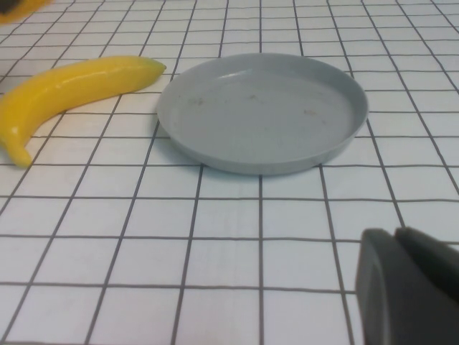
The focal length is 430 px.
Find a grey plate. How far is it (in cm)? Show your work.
Position in the image: (262, 111)
Opposite edges: (157, 114), (367, 114)
Span in the image = 367 − 157 = 210 px
Actual span ≈ 18.9 cm
Distance = focal length × actual span ÷ span in the image = 430 × 18.9 ÷ 210 = 38.7 cm
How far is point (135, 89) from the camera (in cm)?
46.7
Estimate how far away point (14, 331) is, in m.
0.26
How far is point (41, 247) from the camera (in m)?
0.31
